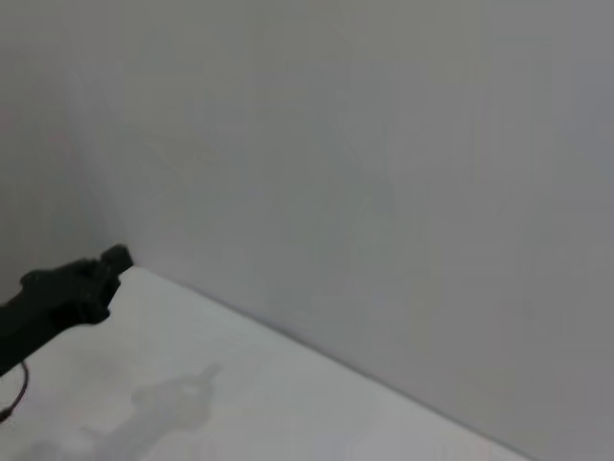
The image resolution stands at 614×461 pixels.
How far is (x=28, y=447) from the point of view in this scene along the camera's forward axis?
52.5cm

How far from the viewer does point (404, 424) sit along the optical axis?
541 mm

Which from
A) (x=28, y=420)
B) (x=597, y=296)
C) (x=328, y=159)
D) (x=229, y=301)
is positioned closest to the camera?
(x=597, y=296)

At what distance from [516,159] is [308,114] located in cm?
16.3

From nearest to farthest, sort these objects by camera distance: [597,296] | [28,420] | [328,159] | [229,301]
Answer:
[597,296] < [328,159] < [28,420] < [229,301]

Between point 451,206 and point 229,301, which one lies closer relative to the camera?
point 451,206

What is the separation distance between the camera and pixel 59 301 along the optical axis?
1.294 ft

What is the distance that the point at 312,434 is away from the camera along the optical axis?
0.531m

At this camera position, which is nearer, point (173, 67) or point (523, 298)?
point (523, 298)

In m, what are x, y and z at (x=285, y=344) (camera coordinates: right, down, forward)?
(-0.031, 0.125, 0.648)

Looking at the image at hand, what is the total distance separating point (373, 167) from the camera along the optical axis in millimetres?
444

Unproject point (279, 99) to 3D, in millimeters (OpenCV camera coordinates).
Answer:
(-27, -106, 464)

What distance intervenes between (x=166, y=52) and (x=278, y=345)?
32.6 cm

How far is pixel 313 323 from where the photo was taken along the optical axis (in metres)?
0.599

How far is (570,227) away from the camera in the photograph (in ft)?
1.232

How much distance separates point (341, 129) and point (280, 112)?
0.058 meters

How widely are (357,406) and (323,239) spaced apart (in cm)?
16.9

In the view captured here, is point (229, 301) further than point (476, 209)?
Yes

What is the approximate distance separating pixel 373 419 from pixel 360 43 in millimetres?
339

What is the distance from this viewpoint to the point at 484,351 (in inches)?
18.54

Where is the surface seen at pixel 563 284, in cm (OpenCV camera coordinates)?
(17.0, 3.6, 39.9)

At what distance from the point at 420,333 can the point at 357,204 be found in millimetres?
129

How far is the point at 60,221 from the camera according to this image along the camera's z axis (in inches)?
32.67
